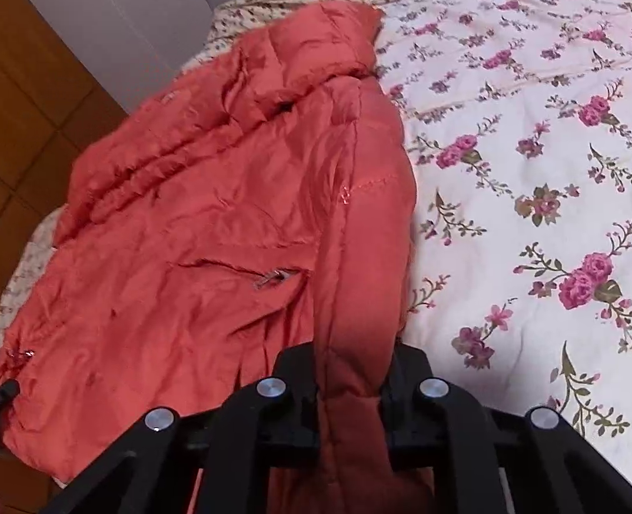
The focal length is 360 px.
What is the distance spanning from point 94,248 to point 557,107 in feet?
1.58

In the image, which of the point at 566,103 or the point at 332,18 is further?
the point at 332,18

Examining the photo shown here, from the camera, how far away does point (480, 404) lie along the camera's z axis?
0.07m

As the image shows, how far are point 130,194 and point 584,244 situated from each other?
0.43m

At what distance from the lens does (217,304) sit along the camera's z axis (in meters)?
0.22

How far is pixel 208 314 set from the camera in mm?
221

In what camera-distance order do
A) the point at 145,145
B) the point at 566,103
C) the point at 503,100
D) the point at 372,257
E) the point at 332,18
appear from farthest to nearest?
the point at 145,145 → the point at 332,18 → the point at 503,100 → the point at 566,103 → the point at 372,257

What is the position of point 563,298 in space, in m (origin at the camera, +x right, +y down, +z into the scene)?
(0.106, 0.020, 0.131)

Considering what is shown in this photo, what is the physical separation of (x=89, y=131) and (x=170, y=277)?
5.512 feet

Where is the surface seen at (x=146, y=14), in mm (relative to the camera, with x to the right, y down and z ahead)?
(-774, -1041, 1215)

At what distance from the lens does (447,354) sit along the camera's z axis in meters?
0.15

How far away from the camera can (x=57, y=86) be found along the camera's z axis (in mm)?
1285

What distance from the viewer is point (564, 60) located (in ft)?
0.69

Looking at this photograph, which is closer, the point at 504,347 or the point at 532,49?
the point at 504,347

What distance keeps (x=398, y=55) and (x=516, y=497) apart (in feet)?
1.25

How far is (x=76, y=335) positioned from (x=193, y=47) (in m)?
1.49

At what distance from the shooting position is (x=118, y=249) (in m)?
0.34

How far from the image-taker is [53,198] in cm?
125.9

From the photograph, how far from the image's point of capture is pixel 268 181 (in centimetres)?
26.1

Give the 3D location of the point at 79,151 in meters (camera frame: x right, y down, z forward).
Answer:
(-1.123, -0.470, 1.395)

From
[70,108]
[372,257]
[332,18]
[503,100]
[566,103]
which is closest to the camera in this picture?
[372,257]

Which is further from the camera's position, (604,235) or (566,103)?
(566,103)
